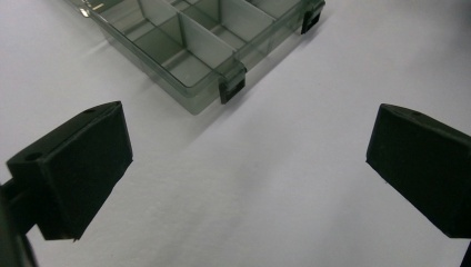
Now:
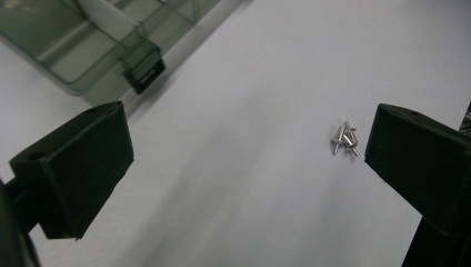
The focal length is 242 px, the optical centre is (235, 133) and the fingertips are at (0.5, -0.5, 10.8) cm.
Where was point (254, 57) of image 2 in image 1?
[314, 83]
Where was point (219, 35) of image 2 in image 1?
[285, 64]
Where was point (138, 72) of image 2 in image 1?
[230, 85]
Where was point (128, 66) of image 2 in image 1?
[225, 79]
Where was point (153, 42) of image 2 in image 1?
[243, 64]
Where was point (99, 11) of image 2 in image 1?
[202, 41]
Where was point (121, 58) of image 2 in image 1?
[221, 73]
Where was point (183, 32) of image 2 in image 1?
[257, 61]
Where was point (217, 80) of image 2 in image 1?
[283, 99]
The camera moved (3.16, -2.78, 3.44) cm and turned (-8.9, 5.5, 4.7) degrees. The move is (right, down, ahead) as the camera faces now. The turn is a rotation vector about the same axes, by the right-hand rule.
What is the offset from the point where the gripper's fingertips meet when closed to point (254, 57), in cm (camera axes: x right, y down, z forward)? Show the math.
Match in image 1: (314, 83)
Lens distortion: small
With the camera's turn undone = (314, 83) rotated by (8.9, -5.5, -4.7) degrees = (286, 38)
Shift in x = 286 − 254 = 32 px
Pixels from centre = 286 − 235 = 51 px
Depth = (focal length × move right − pixels from centre × move ahead) ÷ shift = (242 × 3.16 − 51 × 3.44) ÷ 32 = (764.72 − 175.44) ÷ 32 = 589.28 ÷ 32 = 18.4 cm
Right of the camera = (x − centre x) × depth ÷ focal length = (254 − 235) × 18.4 ÷ 242 = 1.4 cm
Down from the camera = (y − centre y) × depth ÷ focal length = (57 − 133) × 18.4 ÷ 242 = -5.8 cm
From the fingertips = (right, down, depth) − fingertips = (1.4, -5.8, 18.4) − (0.5, -0.5, 10.8) = (0.9, -5.3, 7.6) cm
If I closed now, would that point be between the fingertips? no
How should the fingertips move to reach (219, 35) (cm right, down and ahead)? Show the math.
Match in image 1: (285, 64)
Lens distortion: small
With the camera's turn undone = (285, 64) rotated by (8.9, -5.5, -4.7) degrees = (256, 19)
Shift in x = 256 − 219 = 37 px
Pixels from centre = 256 − 235 = 21 px
Depth = (focal length × move right − pixels from centre × move ahead) ÷ shift = (242 × 3.16 − 21 × 3.44) ÷ 37 = (764.72 − 72.24) ÷ 37 = 692.48 ÷ 37 = 18.7 cm
Right of the camera = (x − centre x) × depth ÷ focal length = (219 − 235) × 18.7 ÷ 242 = -1.2 cm
Down from the camera = (y − centre y) × depth ÷ focal length = (35 − 133) × 18.7 ÷ 242 = -7.6 cm
From the fingertips = (right, down, depth) − fingertips = (-1.2, -7.6, 18.7) − (0.5, -0.5, 10.8) = (-1.7, -7.1, 7.9) cm
If I closed now, would that point be between the fingertips? no
